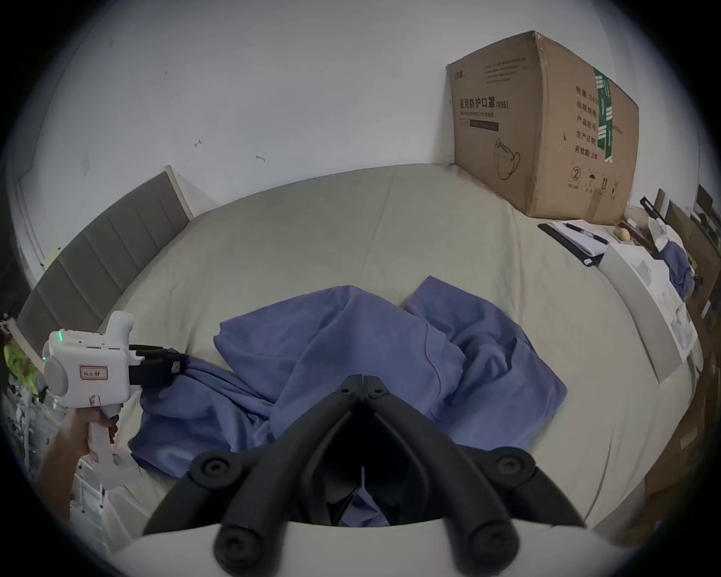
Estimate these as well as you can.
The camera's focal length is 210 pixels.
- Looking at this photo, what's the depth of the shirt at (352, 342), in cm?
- Approximately 19.7 centimetres.
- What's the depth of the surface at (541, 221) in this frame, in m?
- Its depth is about 0.394 metres.
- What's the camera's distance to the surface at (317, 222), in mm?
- It's about 500 millimetres away.
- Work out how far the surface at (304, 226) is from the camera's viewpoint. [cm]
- It's about 50.2 centimetres away.
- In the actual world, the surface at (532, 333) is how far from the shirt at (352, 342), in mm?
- 225 millimetres or so.
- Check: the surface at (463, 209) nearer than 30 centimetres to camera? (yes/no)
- No
